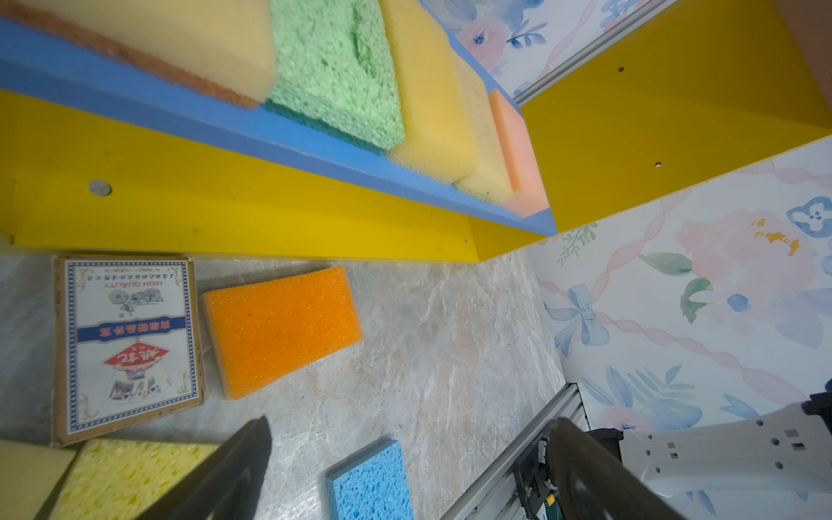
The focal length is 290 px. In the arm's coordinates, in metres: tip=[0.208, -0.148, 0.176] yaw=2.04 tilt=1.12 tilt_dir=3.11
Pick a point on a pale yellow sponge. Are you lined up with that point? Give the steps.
Pale yellow sponge: at (437, 150)
Going straight down, the gripper lands at: (240, 426)
Error right in the image ≈ 0.028 m
Error up in the image ≈ 0.137 m
Image right, in the arm's axes = (cos(yaw), sin(yaw)) = (cos(2.04), sin(2.04)) = (-0.452, 0.892)
Image up, in the arm's axes = (-sin(yaw), cos(yaw)) = (-0.892, -0.452)
Move = error right × image right + error up × image up = 0.028 × (-0.452, 0.892) + 0.137 × (-0.892, -0.452) = (-0.135, -0.037) m
New position = tip + move = (0.208, -0.148) + (-0.135, -0.037) = (0.073, -0.185) m
Distance to move = √((-0.135)² + (-0.037)²) = 0.140 m
Lined up (within 0.02 m)? 0.140 ≥ 0.02, so no
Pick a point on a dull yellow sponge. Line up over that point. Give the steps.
Dull yellow sponge: at (486, 183)
Going straight down, the gripper lands at: (240, 426)
Error right in the image ≈ 0.093 m
Error up in the image ≈ 0.156 m
Image right, in the arm's axes = (cos(yaw), sin(yaw)) = (cos(2.04), sin(2.04)) = (-0.452, 0.892)
Image up, in the arm's axes = (-sin(yaw), cos(yaw)) = (-0.892, -0.452)
Move = error right × image right + error up × image up = 0.093 × (-0.452, 0.892) + 0.156 × (-0.892, -0.452) = (-0.181, 0.012) m
New position = tip + move = (0.208, -0.148) + (-0.181, 0.012) = (0.027, -0.136) m
Distance to move = √((-0.181)² + 0.012²) = 0.181 m
Lined up before moving (within 0.02 m)? 0.181 ≥ 0.02, so no
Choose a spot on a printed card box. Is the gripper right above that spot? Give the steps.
Printed card box: at (128, 362)
Going straight down, the gripper lands at: (240, 426)
Error right in the image ≈ -0.066 m
Error up in the image ≈ 0.031 m
Image right, in the arm's axes = (cos(yaw), sin(yaw)) = (cos(2.04), sin(2.04)) = (-0.452, 0.892)
Image up, in the arm's axes = (-sin(yaw), cos(yaw)) = (-0.892, -0.452)
Move = error right × image right + error up × image up = -0.066 × (-0.452, 0.892) + 0.031 × (-0.892, -0.452) = (0.002, -0.073) m
New position = tip + move = (0.208, -0.148) + (0.002, -0.073) = (0.210, -0.221) m
Distance to move = √(0.002² + (-0.073)²) = 0.073 m
Lined up (within 0.02 m)? 0.073 ≥ 0.02, so no
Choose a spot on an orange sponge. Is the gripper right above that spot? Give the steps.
Orange sponge: at (284, 322)
Going straight down, the gripper lands at: (240, 426)
Error right in the image ≈ 0.015 m
Error up in the image ≈ 0.067 m
Image right, in the arm's axes = (cos(yaw), sin(yaw)) = (cos(2.04), sin(2.04)) = (-0.452, 0.892)
Image up, in the arm's axes = (-sin(yaw), cos(yaw)) = (-0.892, -0.452)
Move = error right × image right + error up × image up = 0.015 × (-0.452, 0.892) + 0.067 × (-0.892, -0.452) = (-0.067, -0.017) m
New position = tip + move = (0.208, -0.148) + (-0.067, -0.017) = (0.141, -0.165) m
Distance to move = √((-0.067)² + (-0.017)²) = 0.069 m
Lined up (within 0.02 m)? 0.069 ≥ 0.02, so no
